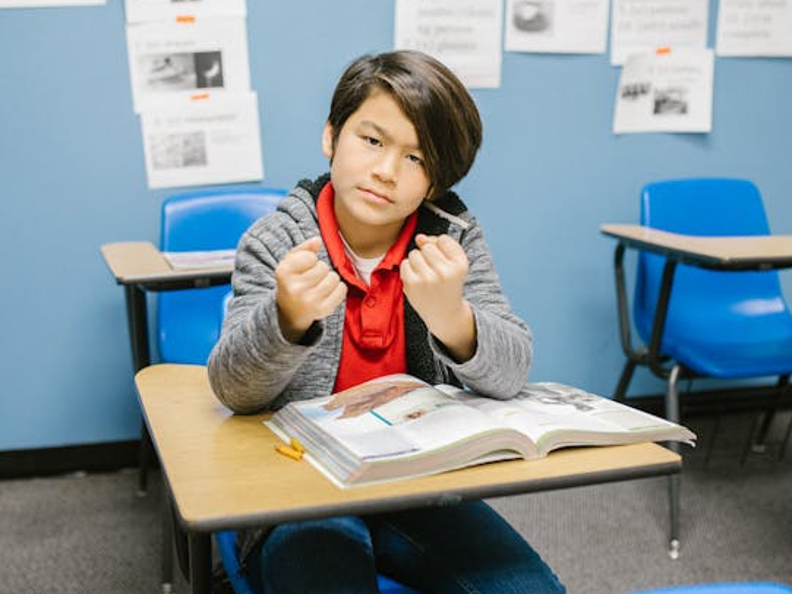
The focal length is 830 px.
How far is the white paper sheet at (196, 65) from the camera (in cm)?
244.5
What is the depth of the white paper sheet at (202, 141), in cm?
249.8
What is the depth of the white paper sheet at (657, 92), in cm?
285.0
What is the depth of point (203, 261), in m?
1.846
